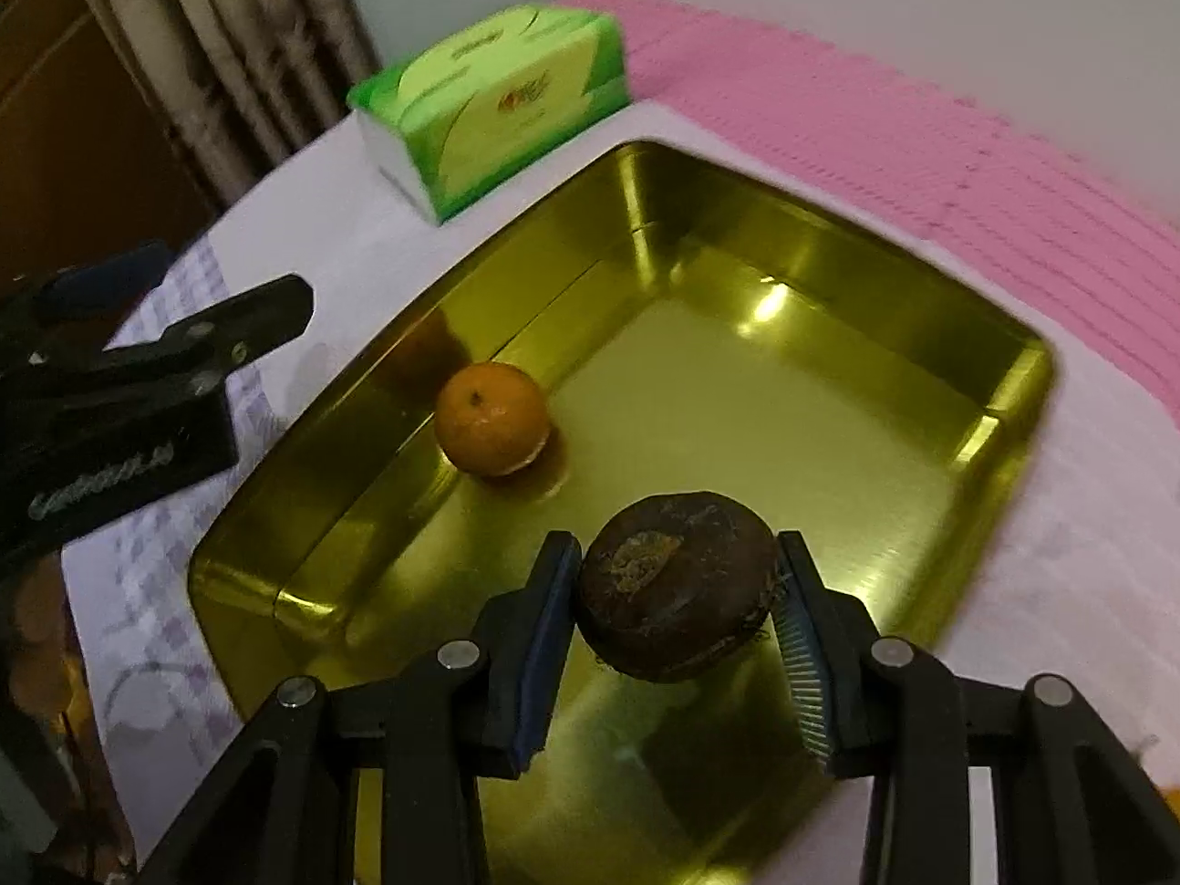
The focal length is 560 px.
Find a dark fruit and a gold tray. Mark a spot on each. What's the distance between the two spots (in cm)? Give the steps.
Dark fruit: pixel (678, 577), depth ~ 9.8 cm
Gold tray: pixel (709, 330), depth ~ 21.2 cm
Difference in the image plane ~ 6.0 cm
Depth difference = 21.2 - 9.8 = 11.4 cm
Distance = sqrt(difference in the image plane**2 + depth difference**2) = sqrt(6.0**2 + 11.4**2) = 12.9 cm
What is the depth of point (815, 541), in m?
0.170
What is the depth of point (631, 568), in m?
0.101
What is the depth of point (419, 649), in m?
0.162
